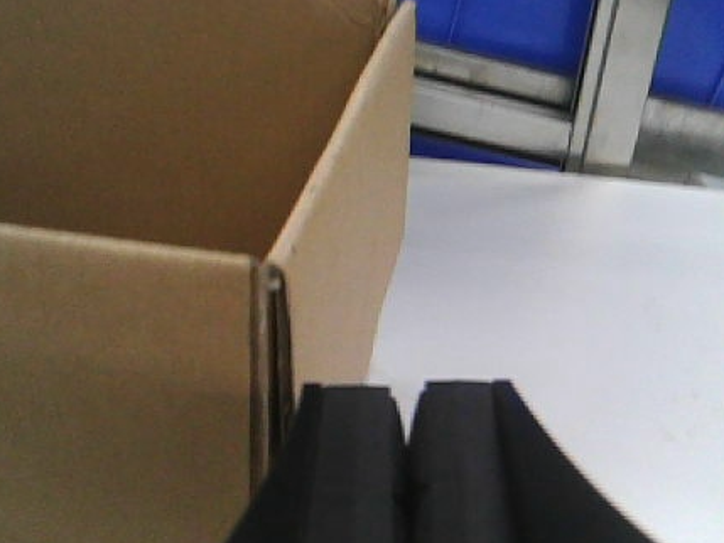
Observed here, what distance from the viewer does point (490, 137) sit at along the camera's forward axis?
2.802 feet

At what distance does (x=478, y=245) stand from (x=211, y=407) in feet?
1.69

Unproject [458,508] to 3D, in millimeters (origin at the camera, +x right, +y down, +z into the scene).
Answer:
(10, 23, 85)

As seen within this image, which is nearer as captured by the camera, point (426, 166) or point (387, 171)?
point (387, 171)

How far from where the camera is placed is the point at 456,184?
796 mm

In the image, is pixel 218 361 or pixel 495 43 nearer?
pixel 218 361

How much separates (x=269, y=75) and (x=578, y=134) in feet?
1.51

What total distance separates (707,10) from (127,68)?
0.60 metres

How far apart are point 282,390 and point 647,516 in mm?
348

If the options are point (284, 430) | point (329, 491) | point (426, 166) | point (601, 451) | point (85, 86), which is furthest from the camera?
point (426, 166)

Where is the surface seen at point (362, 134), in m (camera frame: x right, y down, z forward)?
(0.000, -0.051, 0.304)

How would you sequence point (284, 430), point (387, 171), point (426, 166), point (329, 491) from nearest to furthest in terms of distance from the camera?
point (329, 491) < point (284, 430) < point (387, 171) < point (426, 166)

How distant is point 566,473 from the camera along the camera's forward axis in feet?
0.29

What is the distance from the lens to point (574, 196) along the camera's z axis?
2.584ft

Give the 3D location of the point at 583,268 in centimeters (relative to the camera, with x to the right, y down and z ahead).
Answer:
(18.4, -0.2, 69.1)

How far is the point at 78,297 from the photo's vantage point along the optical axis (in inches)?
8.08

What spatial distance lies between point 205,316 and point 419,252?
50.3cm

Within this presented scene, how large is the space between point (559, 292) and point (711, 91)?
1.162 ft

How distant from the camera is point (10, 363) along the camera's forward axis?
22.1cm

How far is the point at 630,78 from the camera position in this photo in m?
0.80

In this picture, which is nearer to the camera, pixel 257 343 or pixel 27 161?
pixel 257 343

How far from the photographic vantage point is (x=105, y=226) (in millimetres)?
532

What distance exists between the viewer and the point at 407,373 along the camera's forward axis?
1.892 feet
